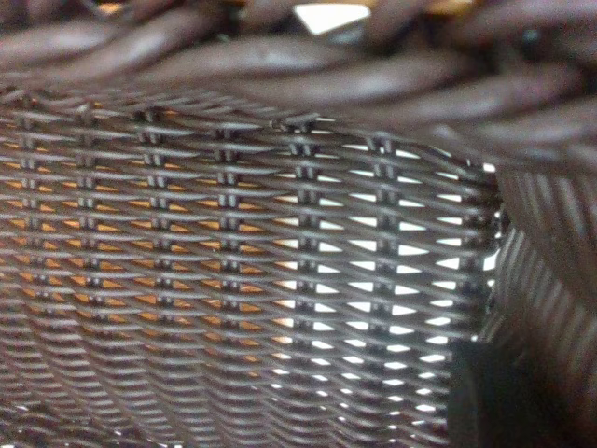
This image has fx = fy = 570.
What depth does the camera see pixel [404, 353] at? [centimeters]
16.7 cm
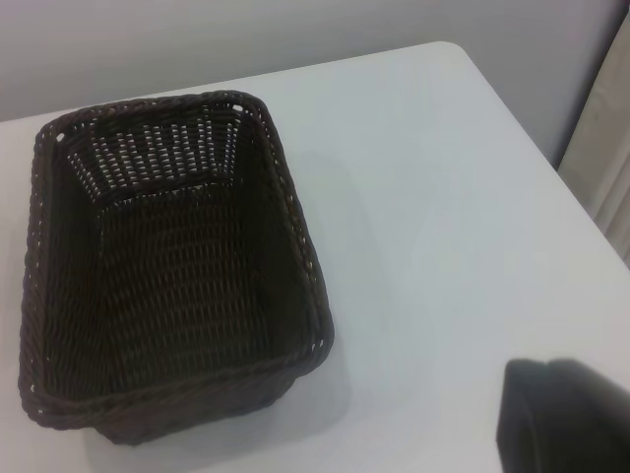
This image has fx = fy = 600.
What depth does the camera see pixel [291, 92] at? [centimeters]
72.9 cm
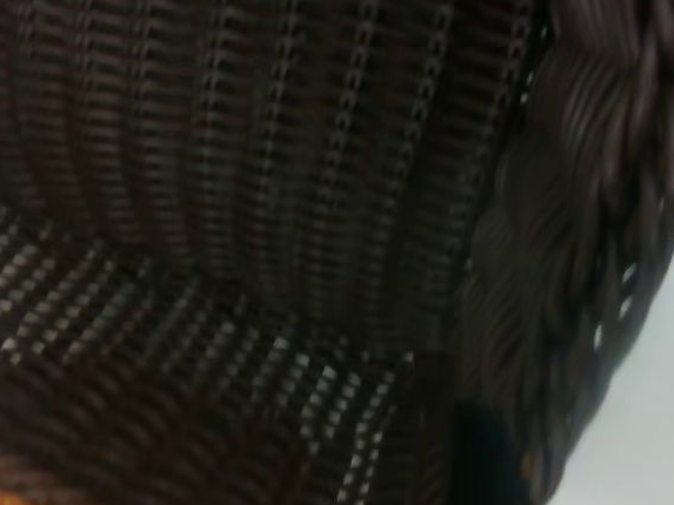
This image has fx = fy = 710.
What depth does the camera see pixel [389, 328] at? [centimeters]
23.8 cm
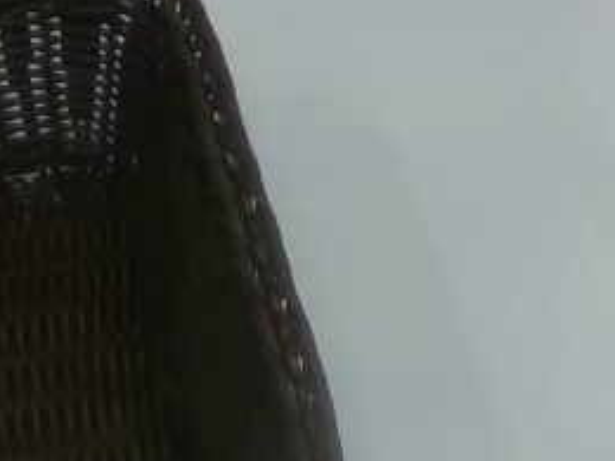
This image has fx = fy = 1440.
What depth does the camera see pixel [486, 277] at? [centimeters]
58.2 cm
